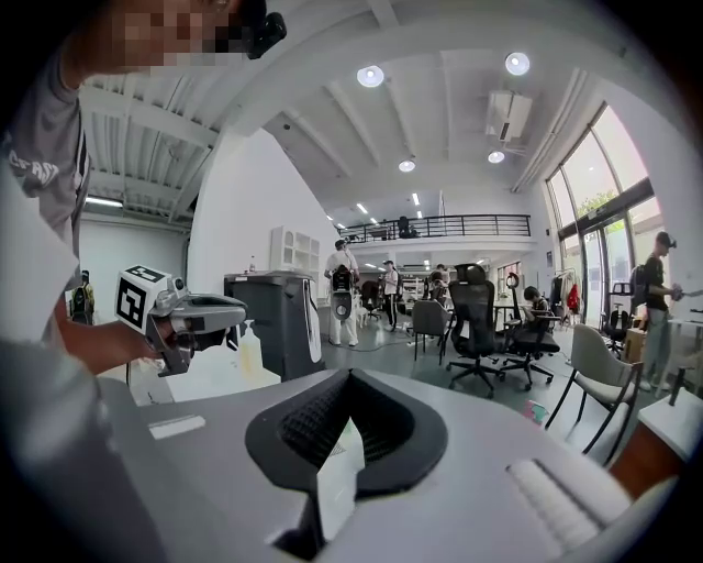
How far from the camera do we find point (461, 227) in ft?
16.614

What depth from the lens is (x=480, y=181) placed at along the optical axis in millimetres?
4511

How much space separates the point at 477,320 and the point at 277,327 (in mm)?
1656

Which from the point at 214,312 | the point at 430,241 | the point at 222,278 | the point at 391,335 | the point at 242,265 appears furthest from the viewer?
the point at 430,241

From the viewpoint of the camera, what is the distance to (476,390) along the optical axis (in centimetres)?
122.9

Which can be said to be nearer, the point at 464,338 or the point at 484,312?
the point at 484,312

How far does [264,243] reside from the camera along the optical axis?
2.379 m

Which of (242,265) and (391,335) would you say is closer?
(242,265)

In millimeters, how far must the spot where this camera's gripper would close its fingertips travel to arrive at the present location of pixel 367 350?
2581

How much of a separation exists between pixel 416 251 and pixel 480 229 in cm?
239.6

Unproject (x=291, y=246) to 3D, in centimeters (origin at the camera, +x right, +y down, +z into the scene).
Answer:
(-100.5, -69.2, 265.5)

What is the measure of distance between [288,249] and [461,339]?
266.8 centimetres

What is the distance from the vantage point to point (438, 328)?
1.793 meters

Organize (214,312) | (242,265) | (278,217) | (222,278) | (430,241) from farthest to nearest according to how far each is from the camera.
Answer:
(430,241) → (278,217) → (242,265) → (222,278) → (214,312)

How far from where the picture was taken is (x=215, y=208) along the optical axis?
102.4 cm

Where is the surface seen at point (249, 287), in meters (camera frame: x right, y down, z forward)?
(-0.760, -0.005, 1.132)

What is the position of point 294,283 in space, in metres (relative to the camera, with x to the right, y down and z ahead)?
(-0.433, -0.038, 1.233)

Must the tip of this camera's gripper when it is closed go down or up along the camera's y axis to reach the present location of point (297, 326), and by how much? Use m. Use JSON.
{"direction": "down", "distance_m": 0.244}

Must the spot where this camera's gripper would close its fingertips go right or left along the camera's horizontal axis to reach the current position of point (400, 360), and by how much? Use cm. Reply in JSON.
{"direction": "right", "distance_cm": 67.0}

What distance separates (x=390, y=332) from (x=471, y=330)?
2.281 meters

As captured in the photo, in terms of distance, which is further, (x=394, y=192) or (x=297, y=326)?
(x=394, y=192)

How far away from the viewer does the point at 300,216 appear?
3.165 m

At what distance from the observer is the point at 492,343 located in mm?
1152

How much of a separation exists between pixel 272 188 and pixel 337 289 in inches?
82.21

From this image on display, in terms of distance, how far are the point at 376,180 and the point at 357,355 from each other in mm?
6893

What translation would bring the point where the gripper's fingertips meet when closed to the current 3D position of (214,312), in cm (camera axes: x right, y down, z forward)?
(-17.6, -2.0, 7.8)

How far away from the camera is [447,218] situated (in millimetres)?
5270
